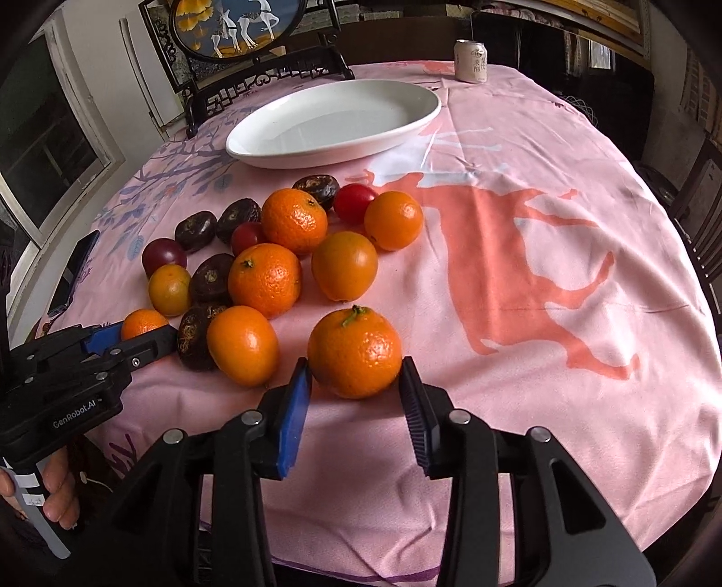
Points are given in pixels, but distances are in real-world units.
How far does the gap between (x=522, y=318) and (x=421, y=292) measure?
0.196 feet

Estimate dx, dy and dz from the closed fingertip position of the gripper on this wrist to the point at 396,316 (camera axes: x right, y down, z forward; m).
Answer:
(0.020, -0.025, 0.019)

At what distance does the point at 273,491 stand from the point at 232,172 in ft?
1.056

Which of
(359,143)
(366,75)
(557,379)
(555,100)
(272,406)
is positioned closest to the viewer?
(272,406)

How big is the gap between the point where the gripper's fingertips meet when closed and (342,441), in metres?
0.035

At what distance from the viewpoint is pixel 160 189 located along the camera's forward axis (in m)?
0.326

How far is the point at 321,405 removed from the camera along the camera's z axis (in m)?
0.120

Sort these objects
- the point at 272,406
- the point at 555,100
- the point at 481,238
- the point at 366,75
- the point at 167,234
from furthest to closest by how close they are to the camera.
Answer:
the point at 366,75, the point at 555,100, the point at 167,234, the point at 481,238, the point at 272,406

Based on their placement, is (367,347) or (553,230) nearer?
(367,347)

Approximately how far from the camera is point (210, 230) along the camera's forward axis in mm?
209

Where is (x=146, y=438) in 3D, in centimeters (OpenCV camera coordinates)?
(-12.4, 8.4, 11.1)

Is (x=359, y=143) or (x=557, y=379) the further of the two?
(x=359, y=143)

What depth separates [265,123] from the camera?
1.061ft

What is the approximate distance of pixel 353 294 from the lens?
14.6cm

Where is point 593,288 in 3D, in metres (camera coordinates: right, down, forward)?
(0.151, -0.004, 0.130)

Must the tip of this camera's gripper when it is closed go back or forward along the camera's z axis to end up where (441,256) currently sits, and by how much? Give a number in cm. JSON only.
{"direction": "forward", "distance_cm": 3.7}

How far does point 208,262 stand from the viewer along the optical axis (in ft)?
0.568

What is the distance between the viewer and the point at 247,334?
0.123 metres

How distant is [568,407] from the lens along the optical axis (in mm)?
96

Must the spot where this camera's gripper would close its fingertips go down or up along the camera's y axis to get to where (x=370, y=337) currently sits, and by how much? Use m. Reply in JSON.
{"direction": "up", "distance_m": 0.021}

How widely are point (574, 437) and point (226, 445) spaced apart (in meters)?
0.141

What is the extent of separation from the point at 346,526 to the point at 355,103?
0.442 metres

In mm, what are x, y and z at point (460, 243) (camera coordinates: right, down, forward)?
(67, -33, 169)

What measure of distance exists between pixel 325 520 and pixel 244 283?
0.121 meters

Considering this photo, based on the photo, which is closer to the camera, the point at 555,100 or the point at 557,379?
the point at 557,379

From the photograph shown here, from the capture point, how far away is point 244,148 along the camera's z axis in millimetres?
276

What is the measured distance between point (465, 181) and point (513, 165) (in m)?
0.063
